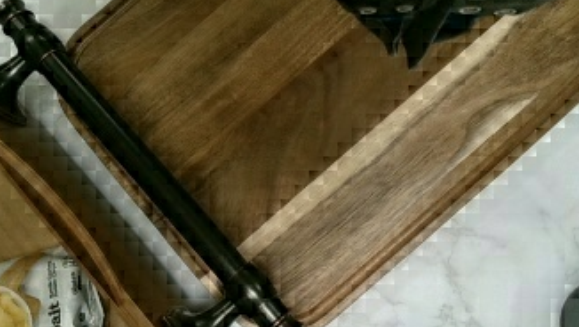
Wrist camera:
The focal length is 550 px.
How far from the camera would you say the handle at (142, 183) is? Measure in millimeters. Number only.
366
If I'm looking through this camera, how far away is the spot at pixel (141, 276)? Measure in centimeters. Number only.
38.0
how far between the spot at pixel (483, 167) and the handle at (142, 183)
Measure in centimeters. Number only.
25.4
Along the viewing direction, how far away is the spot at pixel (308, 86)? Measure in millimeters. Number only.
440
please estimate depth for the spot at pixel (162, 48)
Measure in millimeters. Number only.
455
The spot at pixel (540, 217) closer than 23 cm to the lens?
no
